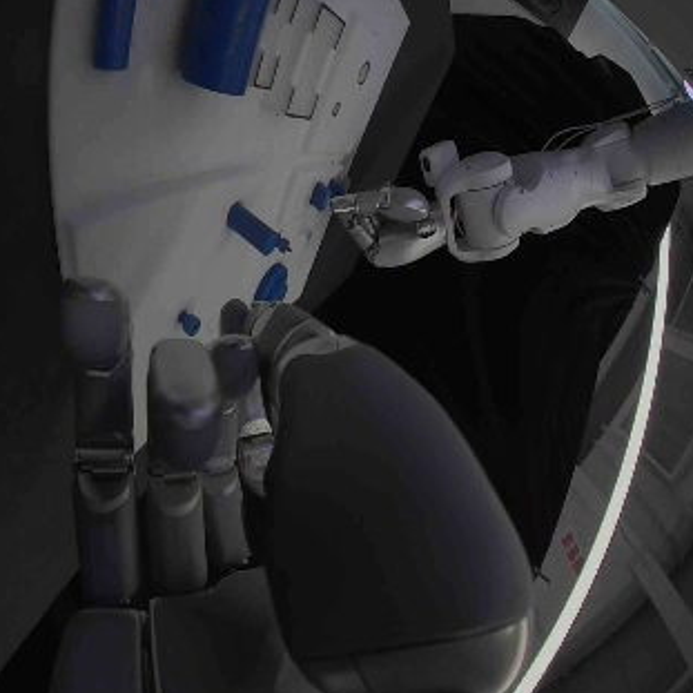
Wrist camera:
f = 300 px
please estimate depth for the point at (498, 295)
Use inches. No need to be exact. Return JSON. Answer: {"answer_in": 39}
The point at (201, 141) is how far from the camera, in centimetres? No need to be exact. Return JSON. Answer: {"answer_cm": 15}
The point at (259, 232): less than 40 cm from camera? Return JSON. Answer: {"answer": true}
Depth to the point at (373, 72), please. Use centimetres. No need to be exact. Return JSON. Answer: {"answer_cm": 28}
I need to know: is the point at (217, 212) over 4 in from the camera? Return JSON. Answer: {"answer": true}
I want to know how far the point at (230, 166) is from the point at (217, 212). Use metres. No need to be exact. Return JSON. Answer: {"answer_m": 0.03}
